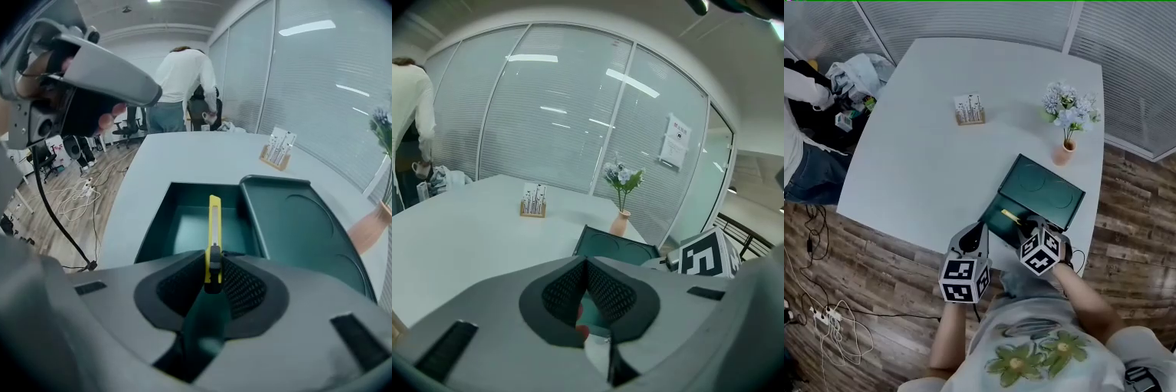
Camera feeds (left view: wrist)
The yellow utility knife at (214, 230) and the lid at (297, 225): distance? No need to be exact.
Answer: 10 cm
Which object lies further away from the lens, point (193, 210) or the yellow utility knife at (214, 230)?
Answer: point (193, 210)
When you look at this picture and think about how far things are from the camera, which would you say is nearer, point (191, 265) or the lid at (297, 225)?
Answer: point (191, 265)
